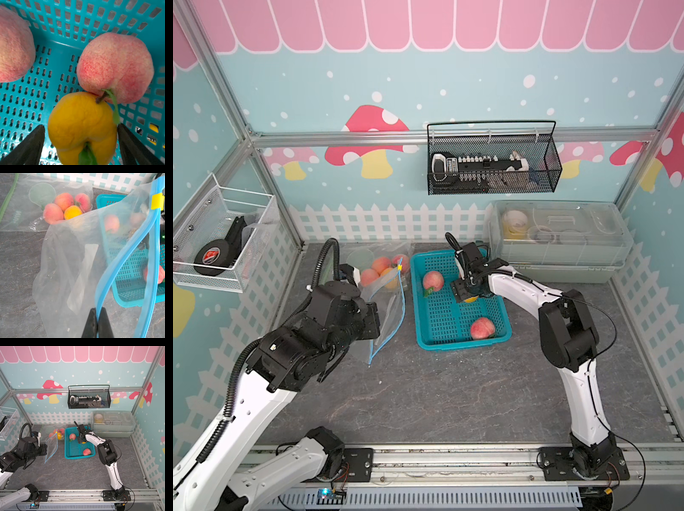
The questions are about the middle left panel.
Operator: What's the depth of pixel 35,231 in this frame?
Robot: 0.430 meters
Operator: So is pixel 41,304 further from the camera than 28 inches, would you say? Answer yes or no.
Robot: no
